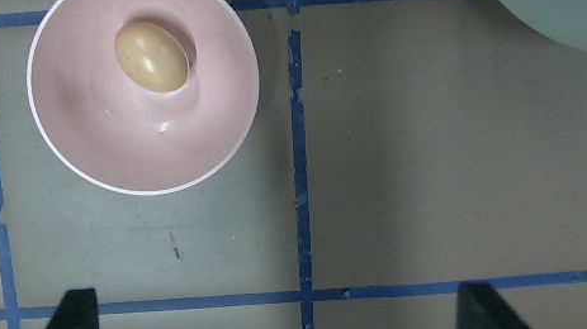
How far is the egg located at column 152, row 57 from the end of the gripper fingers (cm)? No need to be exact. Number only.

26

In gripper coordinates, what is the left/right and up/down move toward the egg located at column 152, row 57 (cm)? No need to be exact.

left 6, then up 6

